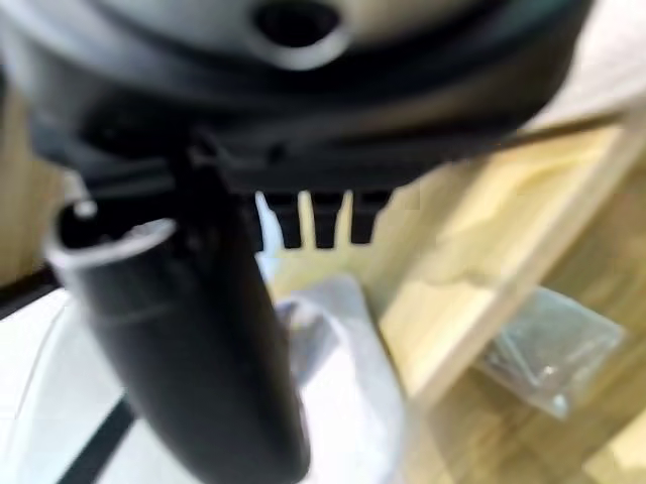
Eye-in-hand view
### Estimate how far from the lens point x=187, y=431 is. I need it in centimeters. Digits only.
6.4

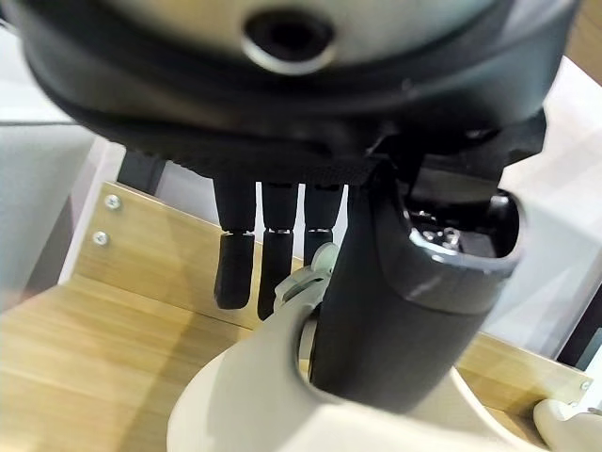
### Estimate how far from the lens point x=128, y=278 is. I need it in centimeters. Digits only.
26.4

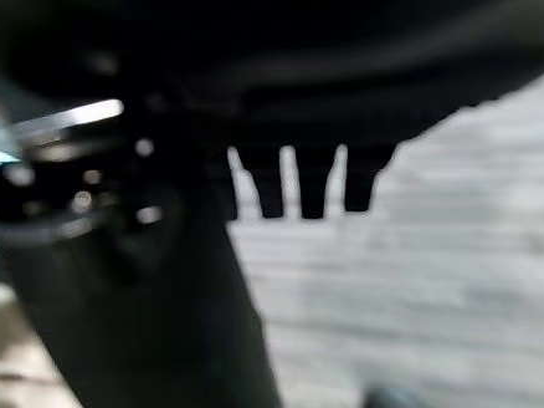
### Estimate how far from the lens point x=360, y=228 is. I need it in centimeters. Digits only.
57.6

